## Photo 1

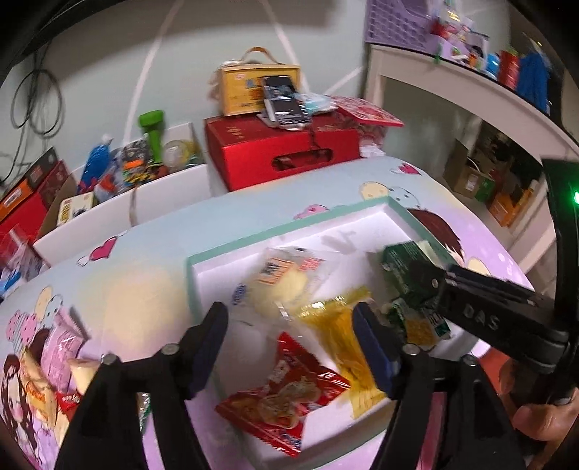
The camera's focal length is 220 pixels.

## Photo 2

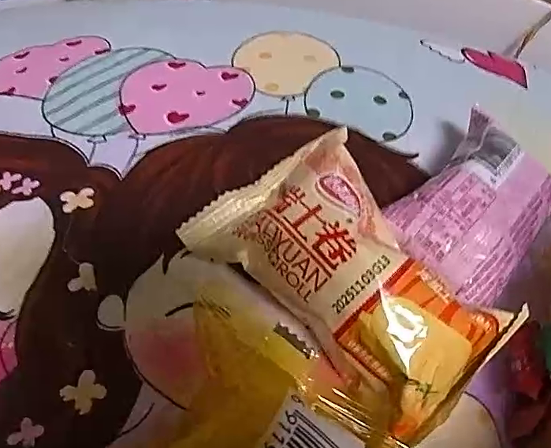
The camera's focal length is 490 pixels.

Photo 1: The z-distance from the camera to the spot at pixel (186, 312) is 211 millimetres.
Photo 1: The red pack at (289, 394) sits 127 millimetres from the camera.
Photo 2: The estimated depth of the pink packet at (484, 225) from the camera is 163 millimetres.
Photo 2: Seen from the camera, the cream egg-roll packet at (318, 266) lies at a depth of 131 millimetres.
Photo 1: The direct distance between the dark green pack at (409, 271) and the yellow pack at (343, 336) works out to 88 millimetres.
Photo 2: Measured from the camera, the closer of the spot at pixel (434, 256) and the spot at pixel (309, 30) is the spot at pixel (434, 256).
